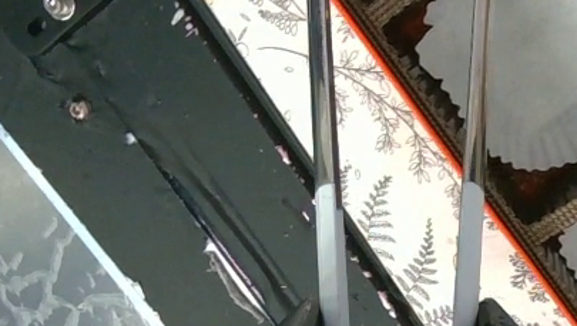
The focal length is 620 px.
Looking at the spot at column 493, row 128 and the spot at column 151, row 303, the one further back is the spot at column 151, row 303.
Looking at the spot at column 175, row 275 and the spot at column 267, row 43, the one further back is the spot at column 175, row 275.
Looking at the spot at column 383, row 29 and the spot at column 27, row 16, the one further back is the spot at column 27, row 16.
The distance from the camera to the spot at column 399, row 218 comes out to 11.7 inches.
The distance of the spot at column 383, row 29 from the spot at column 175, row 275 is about 7.2 inches.
